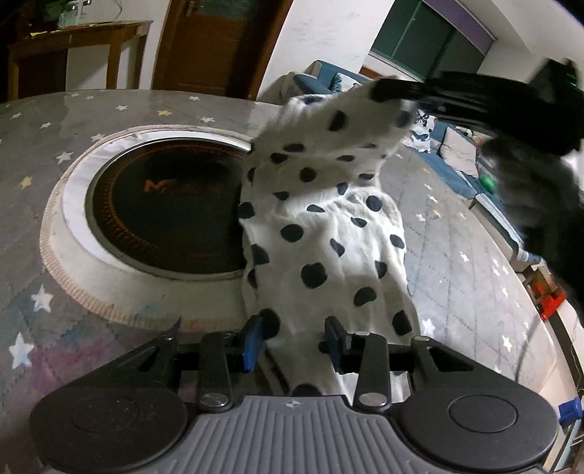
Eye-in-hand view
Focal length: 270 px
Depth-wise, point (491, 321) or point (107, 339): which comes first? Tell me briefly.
Closer: point (107, 339)

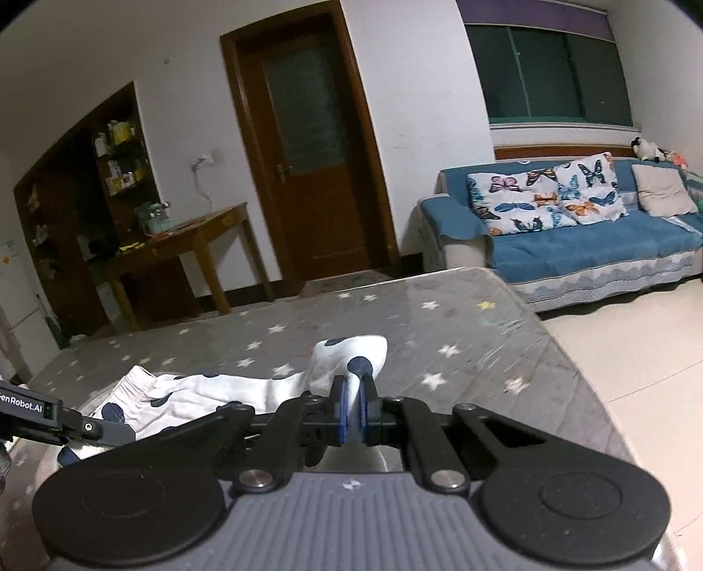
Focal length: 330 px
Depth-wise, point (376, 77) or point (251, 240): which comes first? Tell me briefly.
Closer: point (376, 77)

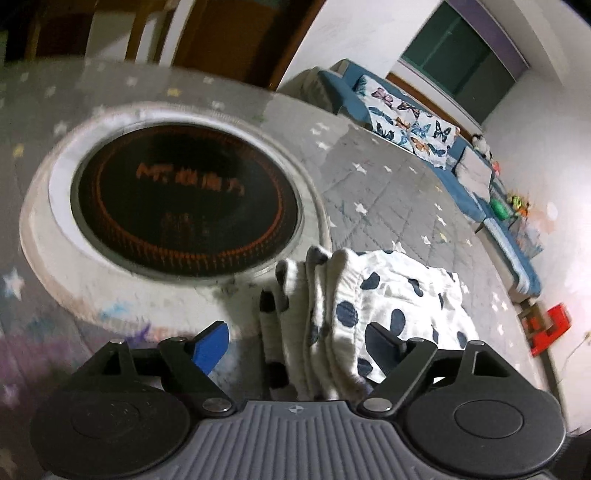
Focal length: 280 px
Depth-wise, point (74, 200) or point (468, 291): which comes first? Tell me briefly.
Closer: point (74, 200)

